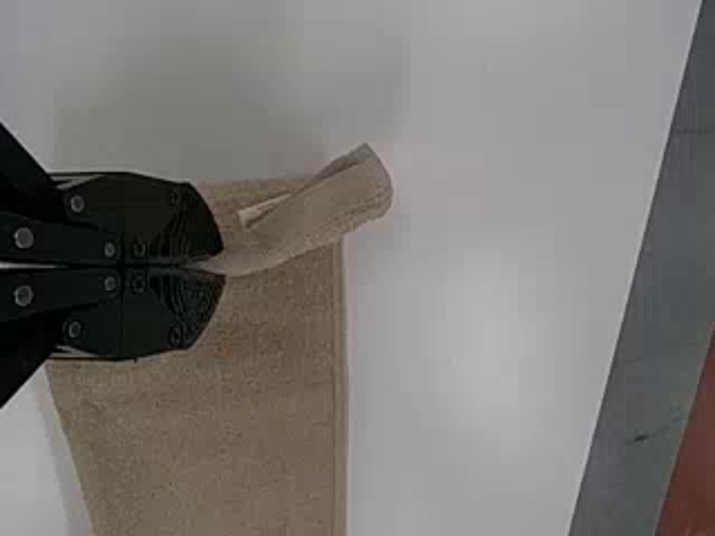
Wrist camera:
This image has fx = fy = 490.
closer to viewer pixel (x=39, y=403) vs pixel (x=573, y=342):
Pixel (x=39, y=403)
closer to viewer pixel (x=121, y=371) vs pixel (x=620, y=461):
Pixel (x=121, y=371)
closer to viewer pixel (x=204, y=150) vs pixel (x=401, y=177):
Pixel (x=204, y=150)
pixel (x=669, y=385) depth value:
1.918 m
